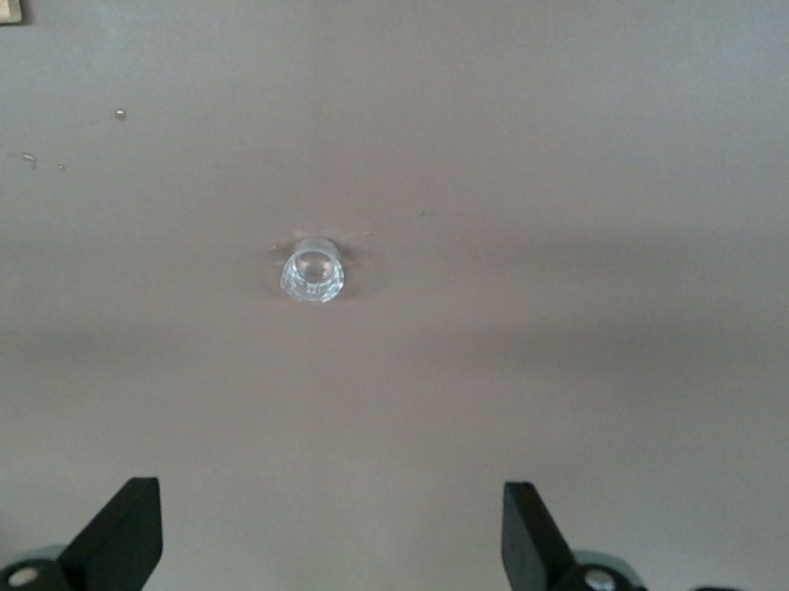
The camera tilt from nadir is 18 deg.
